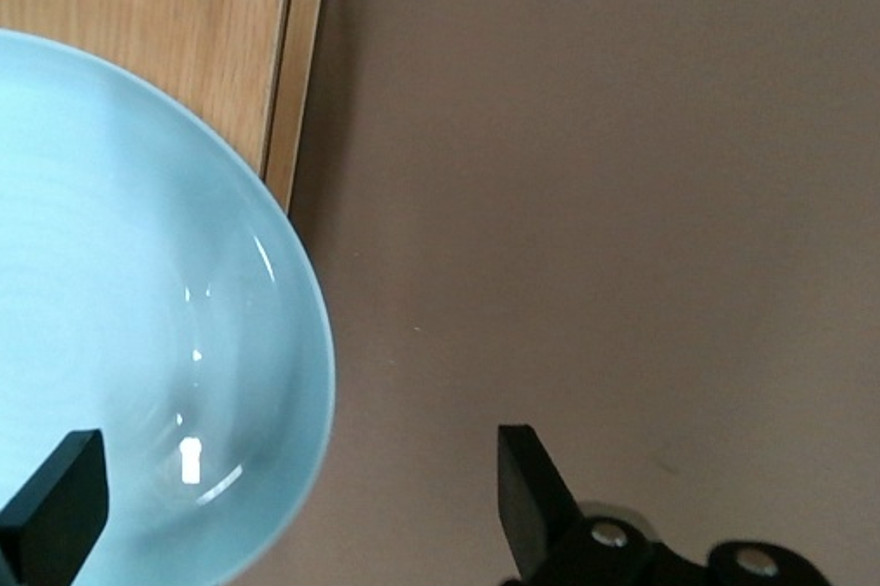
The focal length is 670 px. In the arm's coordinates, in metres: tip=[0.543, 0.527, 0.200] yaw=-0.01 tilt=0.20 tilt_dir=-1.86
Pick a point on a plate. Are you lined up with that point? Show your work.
Plate: pixel (35, 253)
Going straight down, the gripper lands at: (310, 387)
Offset right in the image: about -0.079 m
Offset up in the image: about 0.033 m
Image right, in the arm's axes = (cos(yaw), sin(yaw)) = (cos(-0.01), sin(-0.01)) = (1.000, -0.010)
Image up, in the arm's axes = (-sin(yaw), cos(yaw)) = (0.010, 1.000)
Move = offset right * image right + offset up * image up = -0.079 * (1.000, -0.010) + 0.033 * (0.010, 1.000) = (-0.079, 0.034) m
Target = tip + move = (0.543, 0.527) + (-0.079, 0.034) = (0.464, 0.561) m
Distance to move = sqrt((-0.079)^2 + 0.034^2) = 0.086 m
Lined up (within 0.02 m)? 0.086 >= 0.02, so no
